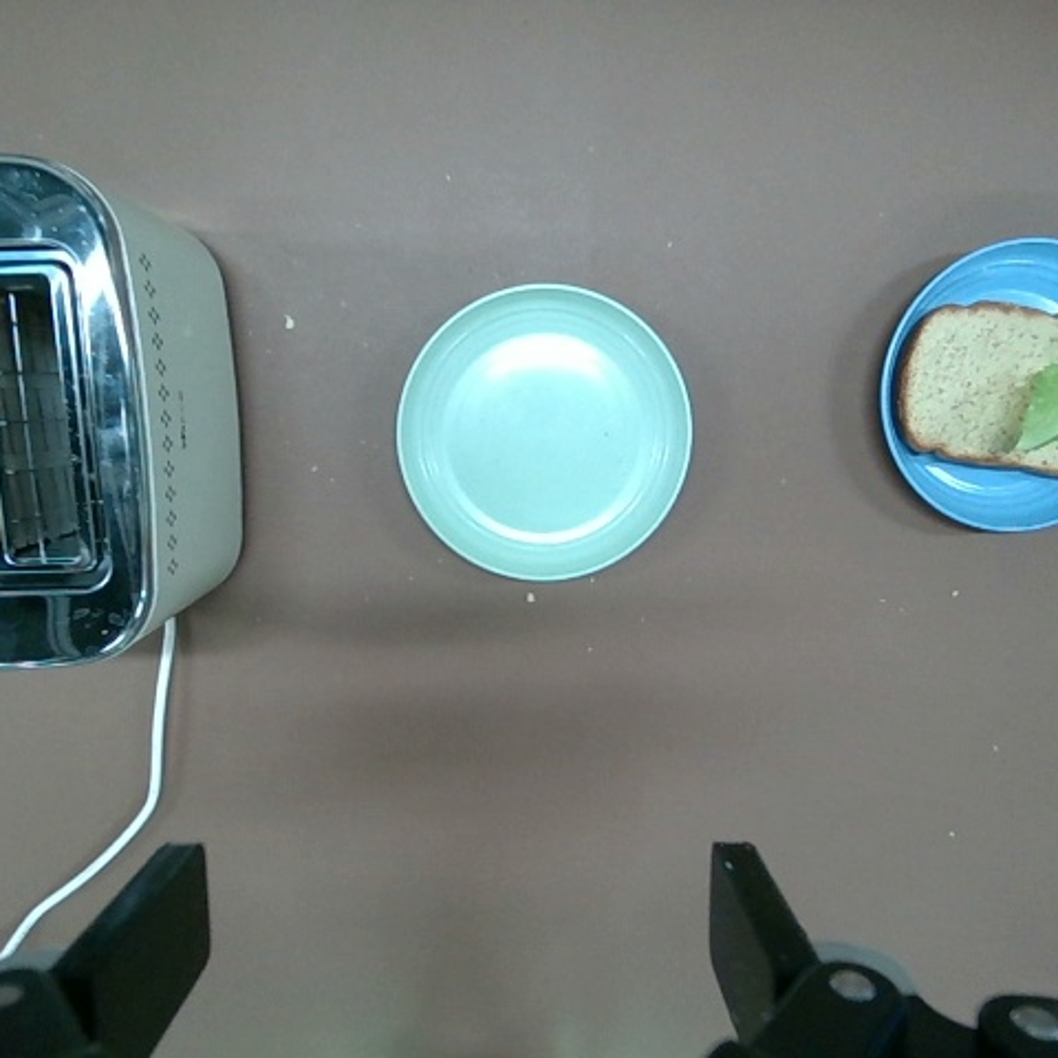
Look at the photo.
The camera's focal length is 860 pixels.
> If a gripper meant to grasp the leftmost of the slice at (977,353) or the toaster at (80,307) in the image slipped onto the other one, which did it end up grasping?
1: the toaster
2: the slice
2
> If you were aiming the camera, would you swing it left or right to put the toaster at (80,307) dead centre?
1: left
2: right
1
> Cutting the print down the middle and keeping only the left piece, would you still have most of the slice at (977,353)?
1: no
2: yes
1
